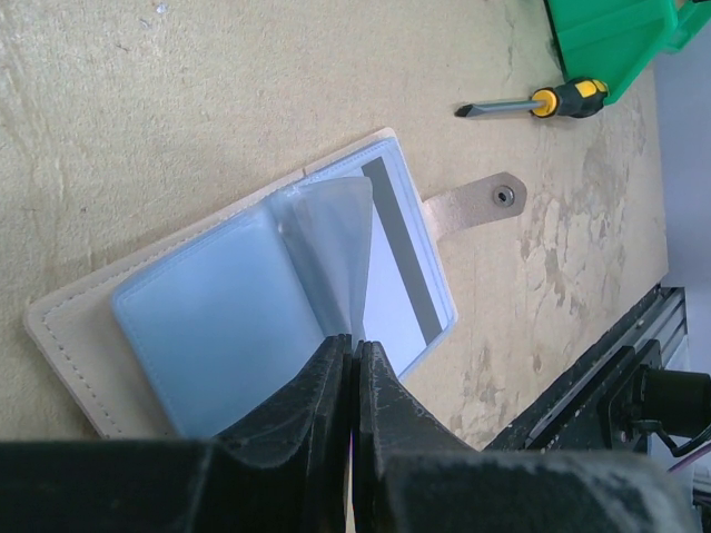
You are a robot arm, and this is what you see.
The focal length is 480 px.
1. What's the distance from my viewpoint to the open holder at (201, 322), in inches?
5.8
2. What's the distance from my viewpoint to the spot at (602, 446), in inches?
16.0
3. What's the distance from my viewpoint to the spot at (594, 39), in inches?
13.6
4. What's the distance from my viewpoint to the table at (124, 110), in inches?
5.4
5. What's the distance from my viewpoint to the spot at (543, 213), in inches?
13.4
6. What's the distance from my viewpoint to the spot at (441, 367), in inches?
9.6
